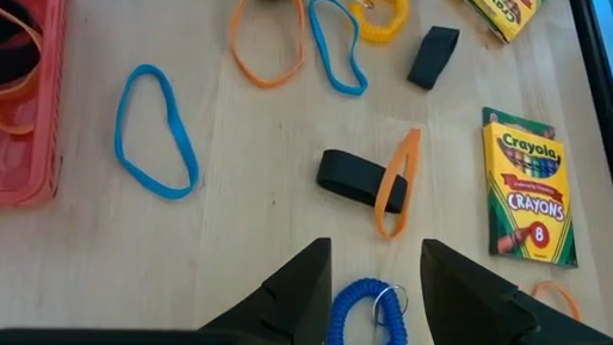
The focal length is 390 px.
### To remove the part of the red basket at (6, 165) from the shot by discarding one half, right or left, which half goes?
left

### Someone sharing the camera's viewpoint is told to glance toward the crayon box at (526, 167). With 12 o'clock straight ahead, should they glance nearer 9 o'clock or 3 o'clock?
3 o'clock

